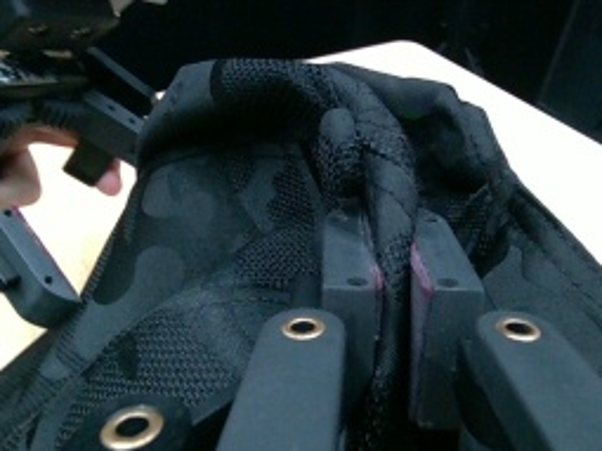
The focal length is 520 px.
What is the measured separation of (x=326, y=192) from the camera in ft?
0.378

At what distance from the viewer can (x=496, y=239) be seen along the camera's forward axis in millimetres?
133

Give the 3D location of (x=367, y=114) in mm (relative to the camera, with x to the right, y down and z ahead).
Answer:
(15, -26, 118)

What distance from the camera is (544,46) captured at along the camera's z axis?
1462mm

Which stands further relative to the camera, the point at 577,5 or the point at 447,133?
the point at 577,5

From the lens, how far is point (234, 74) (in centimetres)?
12.6

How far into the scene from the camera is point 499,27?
5.152 feet

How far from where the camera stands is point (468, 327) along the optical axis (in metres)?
0.078

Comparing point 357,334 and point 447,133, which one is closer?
point 357,334

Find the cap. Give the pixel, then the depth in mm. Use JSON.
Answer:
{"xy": [230, 220], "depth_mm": 128}

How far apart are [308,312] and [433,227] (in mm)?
38

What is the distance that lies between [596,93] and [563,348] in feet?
5.848

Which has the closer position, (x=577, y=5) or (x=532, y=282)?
(x=532, y=282)

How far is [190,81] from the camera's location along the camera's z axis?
0.451ft

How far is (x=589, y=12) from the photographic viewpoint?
1.356 m

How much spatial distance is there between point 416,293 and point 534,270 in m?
0.049

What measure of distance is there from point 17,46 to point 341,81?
0.480 ft

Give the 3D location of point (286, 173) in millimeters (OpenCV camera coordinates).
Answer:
(-3, -13, 132)
